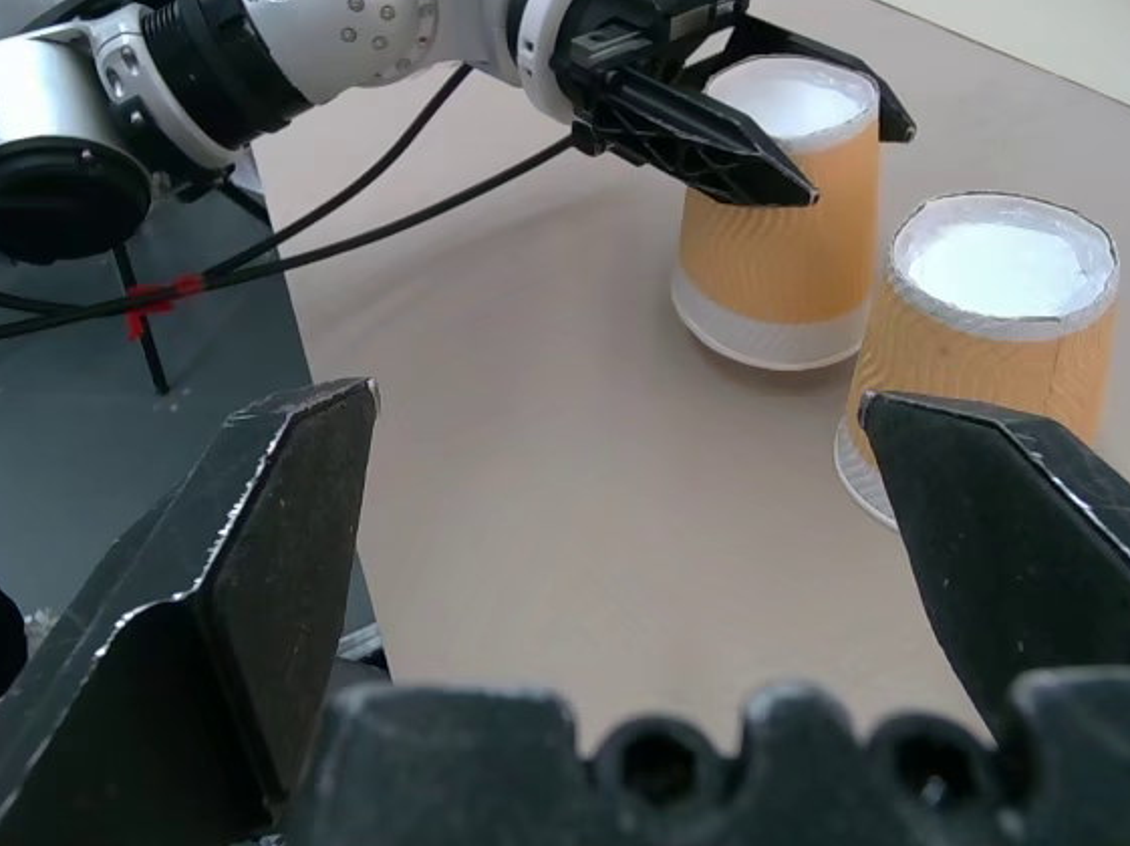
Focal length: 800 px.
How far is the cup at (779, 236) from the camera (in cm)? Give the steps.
Physical size ≈ 10.3 cm
Edges: (759, 365), (808, 59)
Size in pixels = √((808 − 759)² + (365 − 59)²) = 310 px
Distance from the camera = focal length × physical size ÷ size in pixels = 800 × 10.3 ÷ 310 = 26.6 cm
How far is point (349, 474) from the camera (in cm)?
9.0
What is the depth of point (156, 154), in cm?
30.0
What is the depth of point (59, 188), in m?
0.273
